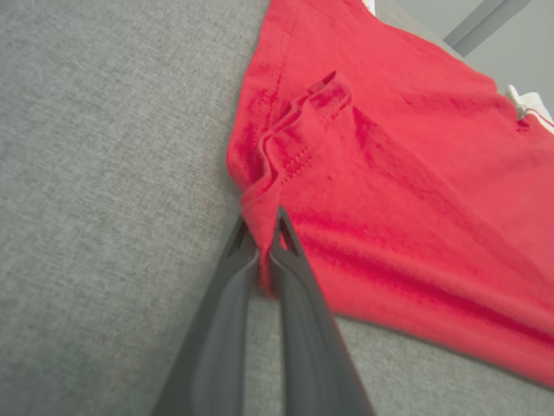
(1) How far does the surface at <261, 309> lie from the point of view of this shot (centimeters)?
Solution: 9.6cm from the camera.
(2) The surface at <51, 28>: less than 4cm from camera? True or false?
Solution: false
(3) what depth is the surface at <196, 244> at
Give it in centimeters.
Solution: It's 9.3cm away.
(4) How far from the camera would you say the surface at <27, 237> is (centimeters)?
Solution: Depth: 7.3cm.
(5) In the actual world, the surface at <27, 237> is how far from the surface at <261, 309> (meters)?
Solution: My estimate is 0.074m.
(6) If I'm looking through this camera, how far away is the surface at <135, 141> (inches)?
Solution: The depth is 3.7in.
